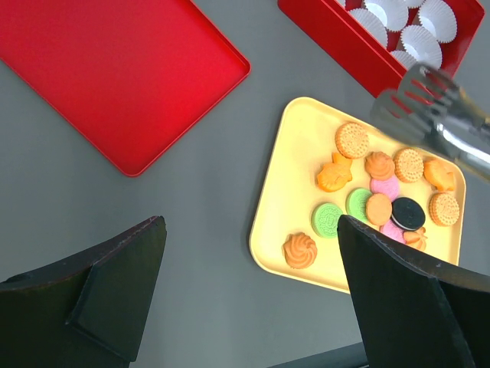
### If the robot turned its wrist camera as little as possible so that the black cookie just slipped out of view, would it turn right or left? Return JSON.
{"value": "left"}

### Does the left half of the photo contain less or more of the black cookie than the right half? Return JSON.
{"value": "less"}

### With columns numbered from the left edge, is the column shift that would bring the red box located at (324, 19) to the centre negative or positive? Return JSON.
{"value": "negative"}

